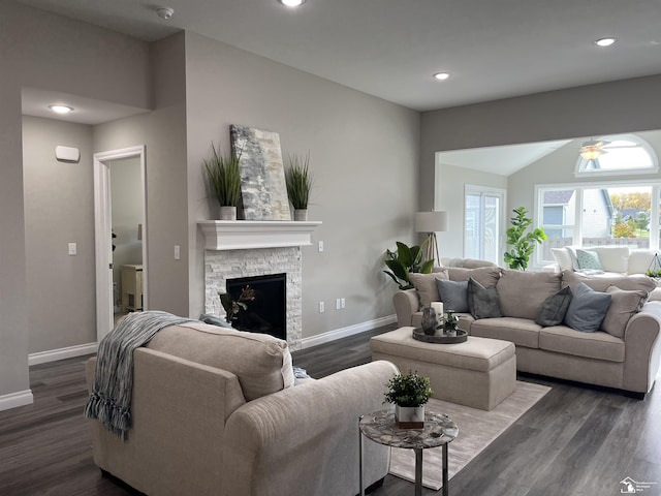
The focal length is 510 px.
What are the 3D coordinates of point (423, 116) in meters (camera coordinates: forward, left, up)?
(7.38, -1.36, 1.92)

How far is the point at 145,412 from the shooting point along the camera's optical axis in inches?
91.9

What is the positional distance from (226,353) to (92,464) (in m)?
1.41

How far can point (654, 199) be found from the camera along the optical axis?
31.2ft

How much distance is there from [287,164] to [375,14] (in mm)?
1801

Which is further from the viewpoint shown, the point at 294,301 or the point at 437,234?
the point at 437,234

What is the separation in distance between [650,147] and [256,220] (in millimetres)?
8373

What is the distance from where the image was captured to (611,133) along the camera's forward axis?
19.1 feet

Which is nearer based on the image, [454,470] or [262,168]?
[454,470]

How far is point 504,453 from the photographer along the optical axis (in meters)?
3.02

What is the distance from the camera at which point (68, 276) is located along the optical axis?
5.16 meters

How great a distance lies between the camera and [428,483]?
104 inches

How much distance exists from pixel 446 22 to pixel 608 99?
287cm

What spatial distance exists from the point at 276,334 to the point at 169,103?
7.99 ft

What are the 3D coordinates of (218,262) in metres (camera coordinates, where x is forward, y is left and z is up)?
(4.56, 1.01, -0.14)

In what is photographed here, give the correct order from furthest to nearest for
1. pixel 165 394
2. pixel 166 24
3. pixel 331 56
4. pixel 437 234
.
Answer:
pixel 437 234 → pixel 331 56 → pixel 166 24 → pixel 165 394

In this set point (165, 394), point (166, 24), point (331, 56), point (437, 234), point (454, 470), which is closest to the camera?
point (165, 394)

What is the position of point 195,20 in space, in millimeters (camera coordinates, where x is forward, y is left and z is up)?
(4043, 1078, 1822)

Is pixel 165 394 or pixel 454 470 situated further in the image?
pixel 454 470

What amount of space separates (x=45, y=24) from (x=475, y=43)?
358 cm

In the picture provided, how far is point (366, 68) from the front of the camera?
17.5 ft

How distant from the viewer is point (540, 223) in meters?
11.0

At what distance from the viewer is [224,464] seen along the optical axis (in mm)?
1940
